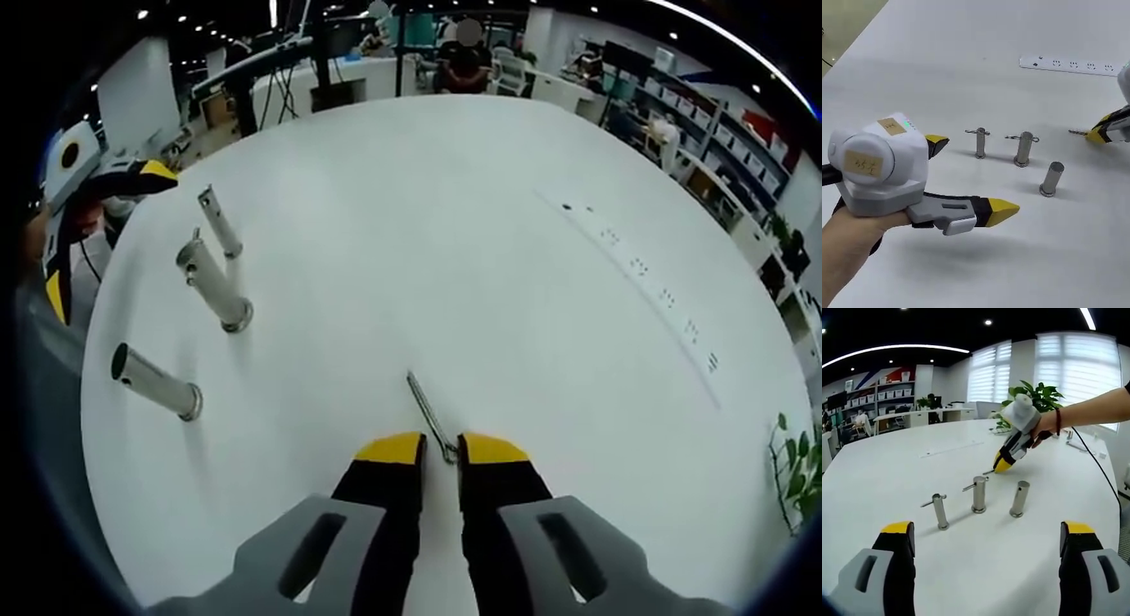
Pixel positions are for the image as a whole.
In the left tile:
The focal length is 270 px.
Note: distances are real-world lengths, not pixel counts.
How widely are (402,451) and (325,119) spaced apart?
1.674ft

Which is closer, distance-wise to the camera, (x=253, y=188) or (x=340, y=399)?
(x=340, y=399)

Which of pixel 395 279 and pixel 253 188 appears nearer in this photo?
pixel 395 279

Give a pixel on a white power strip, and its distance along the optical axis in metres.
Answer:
(637, 278), 0.195 metres

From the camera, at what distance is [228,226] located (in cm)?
16.3

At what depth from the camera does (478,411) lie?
0.131 meters

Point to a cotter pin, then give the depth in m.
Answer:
[426, 412], 0.128 m

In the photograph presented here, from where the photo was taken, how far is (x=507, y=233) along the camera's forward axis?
0.206 metres

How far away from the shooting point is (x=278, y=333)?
147 mm

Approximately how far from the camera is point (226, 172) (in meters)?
0.271

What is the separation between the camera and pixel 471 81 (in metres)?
1.550

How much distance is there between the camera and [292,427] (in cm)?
11.9

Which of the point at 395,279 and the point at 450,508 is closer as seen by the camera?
the point at 450,508

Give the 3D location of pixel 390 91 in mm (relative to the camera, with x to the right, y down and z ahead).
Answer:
(-263, -1555, 1424)

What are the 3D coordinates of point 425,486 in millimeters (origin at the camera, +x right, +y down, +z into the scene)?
(-1, 82, 109)

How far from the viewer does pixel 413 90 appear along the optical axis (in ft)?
5.165

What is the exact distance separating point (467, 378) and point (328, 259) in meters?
0.123

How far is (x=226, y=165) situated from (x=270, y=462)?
429 mm

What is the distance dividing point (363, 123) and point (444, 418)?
0.430m
